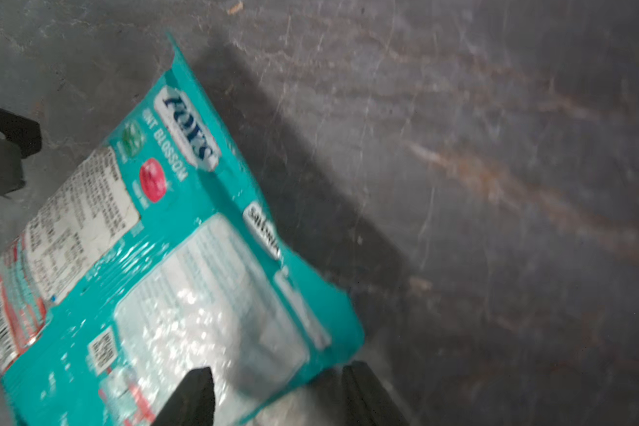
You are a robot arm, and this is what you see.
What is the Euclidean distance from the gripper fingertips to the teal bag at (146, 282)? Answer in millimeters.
roughly 61 millimeters
